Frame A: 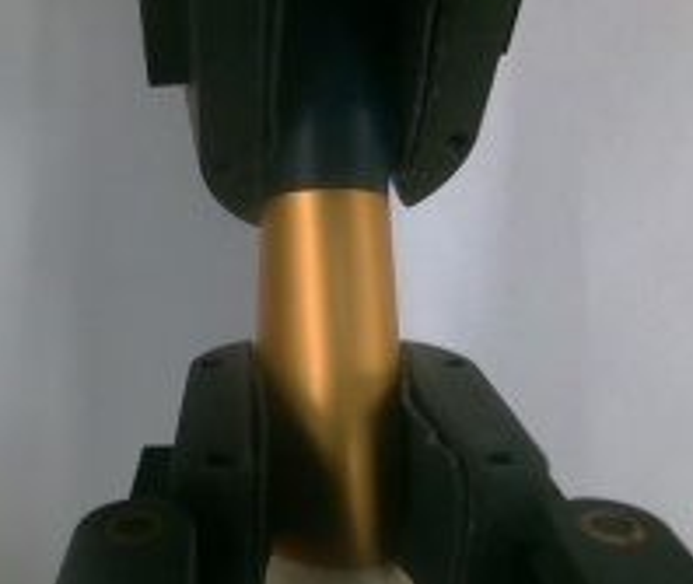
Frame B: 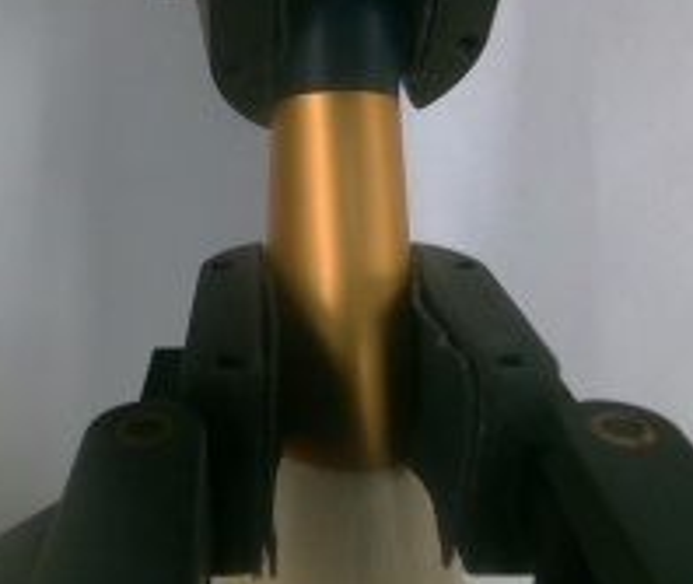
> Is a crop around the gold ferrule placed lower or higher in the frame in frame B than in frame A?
Higher
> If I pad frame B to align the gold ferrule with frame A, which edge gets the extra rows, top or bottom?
Top
